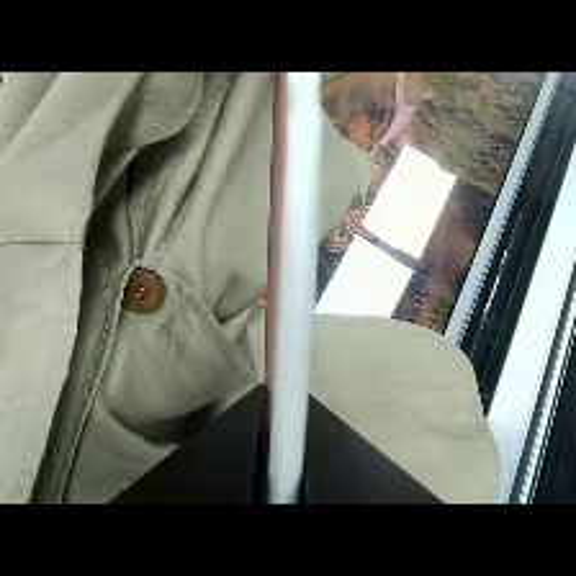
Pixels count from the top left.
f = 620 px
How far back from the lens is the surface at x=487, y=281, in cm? It's 37.1 centimeters away.
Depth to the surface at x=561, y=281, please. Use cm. The surface at x=561, y=281 sits about 36.7 centimeters away.
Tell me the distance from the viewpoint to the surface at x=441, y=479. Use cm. Maybe 33.0 centimeters.
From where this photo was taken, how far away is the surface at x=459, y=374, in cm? Maybe 35.4 centimeters.
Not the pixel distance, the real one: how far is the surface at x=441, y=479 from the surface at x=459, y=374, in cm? approx 6.1 centimeters
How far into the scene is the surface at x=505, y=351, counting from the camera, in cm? 35.8 centimeters, roughly.
